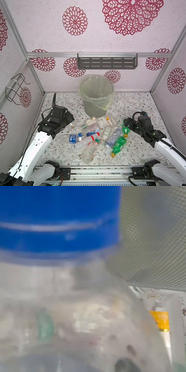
Prompt: Is point (x=178, y=312) set back farther from the camera than point (x=185, y=296)?
Options: Yes | No
Response: No

Prompt: From the camera, how far is point (x=158, y=306)?
Options: 75.0 cm | 129.9 cm | 25.0 cm | 43.4 cm
Response: 43.4 cm

Prompt: For this image, determine the depth of point (x=118, y=359).
Options: 3.9 cm | 9.0 cm | 5.9 cm
Response: 9.0 cm

